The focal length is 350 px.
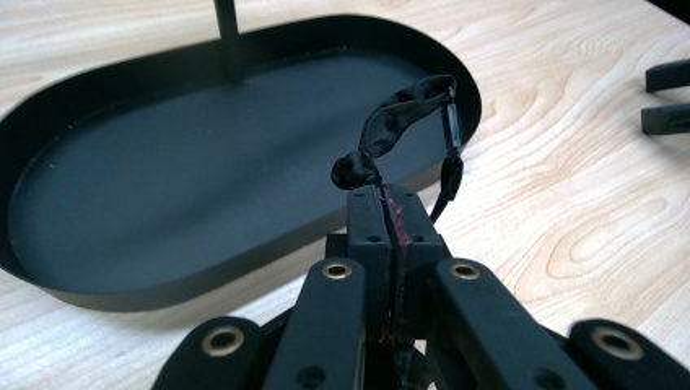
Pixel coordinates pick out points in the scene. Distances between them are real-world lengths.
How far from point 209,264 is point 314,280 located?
13.5 cm

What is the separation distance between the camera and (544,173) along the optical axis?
252 mm

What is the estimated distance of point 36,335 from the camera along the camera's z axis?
0.159 metres

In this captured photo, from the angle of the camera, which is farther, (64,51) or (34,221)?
(64,51)

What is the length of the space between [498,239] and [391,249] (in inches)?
6.32

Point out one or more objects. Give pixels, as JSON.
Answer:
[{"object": "small dark clasp", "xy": [404, 114]}]

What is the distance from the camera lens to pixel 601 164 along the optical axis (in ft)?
0.863

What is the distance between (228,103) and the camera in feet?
0.813

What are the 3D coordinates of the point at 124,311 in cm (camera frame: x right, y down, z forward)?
(-10.4, 5.5, 16.6)

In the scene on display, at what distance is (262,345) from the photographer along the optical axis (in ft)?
0.193

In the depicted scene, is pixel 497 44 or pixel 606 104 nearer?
pixel 606 104

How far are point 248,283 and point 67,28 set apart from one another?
260 millimetres

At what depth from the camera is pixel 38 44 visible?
0.855ft

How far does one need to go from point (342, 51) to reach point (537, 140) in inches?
6.74

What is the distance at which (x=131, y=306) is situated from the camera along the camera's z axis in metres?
0.160

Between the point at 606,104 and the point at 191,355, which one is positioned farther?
the point at 606,104

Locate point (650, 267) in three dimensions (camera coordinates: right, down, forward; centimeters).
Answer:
(19.0, 4.5, 21.9)

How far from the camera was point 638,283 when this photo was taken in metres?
0.212
